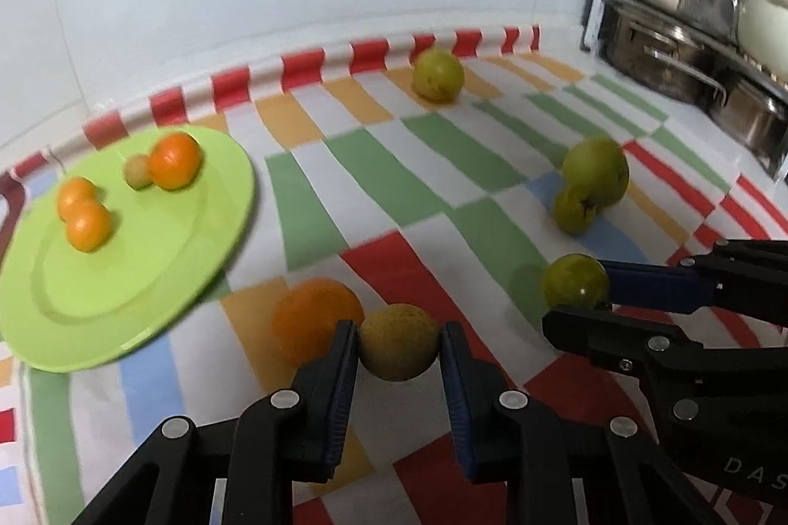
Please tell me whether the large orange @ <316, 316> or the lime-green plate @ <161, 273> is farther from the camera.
the lime-green plate
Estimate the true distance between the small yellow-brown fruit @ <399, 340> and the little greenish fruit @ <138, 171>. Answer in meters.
about 0.234 meters
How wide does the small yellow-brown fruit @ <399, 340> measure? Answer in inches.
about 1.0 inches
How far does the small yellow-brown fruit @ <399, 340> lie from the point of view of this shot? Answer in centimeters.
about 11.0 centimeters
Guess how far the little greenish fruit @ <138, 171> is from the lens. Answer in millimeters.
about 219 millimeters
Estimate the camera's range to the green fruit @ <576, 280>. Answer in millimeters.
about 132 millimeters
